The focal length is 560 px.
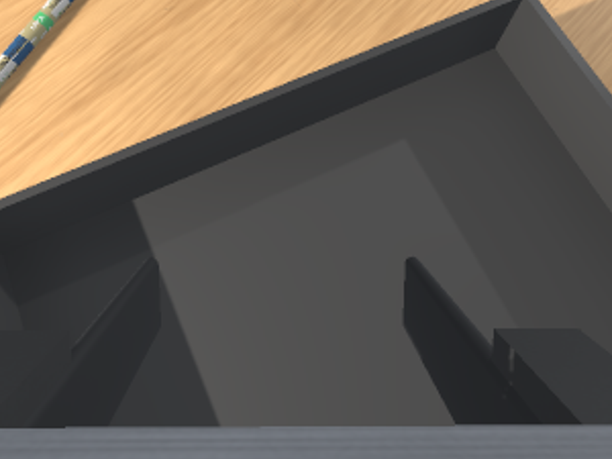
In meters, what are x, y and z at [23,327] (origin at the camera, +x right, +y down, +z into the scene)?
(-0.142, 0.049, 0.279)

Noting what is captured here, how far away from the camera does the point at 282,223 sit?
298 millimetres

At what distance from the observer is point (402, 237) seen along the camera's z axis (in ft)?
0.975

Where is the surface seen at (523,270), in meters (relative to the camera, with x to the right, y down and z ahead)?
(0.112, 0.021, 0.293)

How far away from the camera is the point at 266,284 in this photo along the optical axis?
288 millimetres

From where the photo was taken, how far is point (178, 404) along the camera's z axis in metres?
0.270

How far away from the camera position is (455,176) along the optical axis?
30.8 cm

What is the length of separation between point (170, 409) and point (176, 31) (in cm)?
21.9

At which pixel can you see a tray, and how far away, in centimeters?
(339, 219), 29.9 centimeters

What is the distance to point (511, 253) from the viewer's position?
296mm

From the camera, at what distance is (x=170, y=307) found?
0.284m

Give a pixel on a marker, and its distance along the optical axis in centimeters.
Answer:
(23, 45), 32.0 centimeters

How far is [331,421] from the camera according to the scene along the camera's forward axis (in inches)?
10.62

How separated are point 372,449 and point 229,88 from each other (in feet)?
0.993
